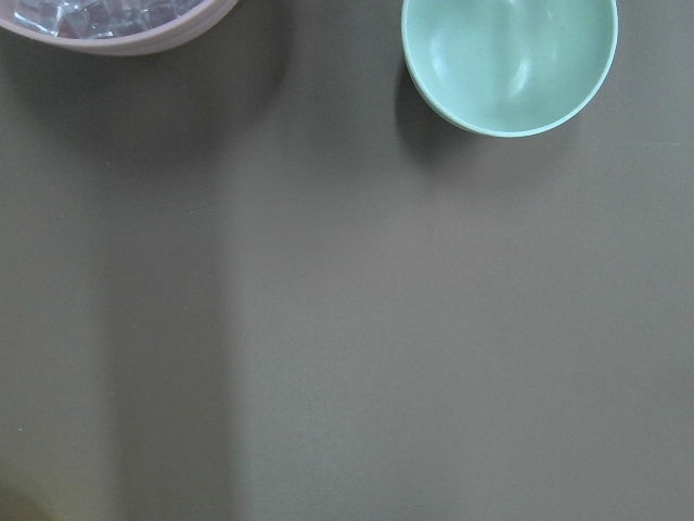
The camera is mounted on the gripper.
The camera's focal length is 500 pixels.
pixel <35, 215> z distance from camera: 13.8 inches
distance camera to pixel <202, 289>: 14.2 inches
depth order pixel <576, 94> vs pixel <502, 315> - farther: Pixel <502, 315>
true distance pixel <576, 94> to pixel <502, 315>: 6.3 inches
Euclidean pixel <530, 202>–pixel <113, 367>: 12.9 inches
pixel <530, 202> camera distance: 14.7 inches
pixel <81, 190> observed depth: 13.8 inches
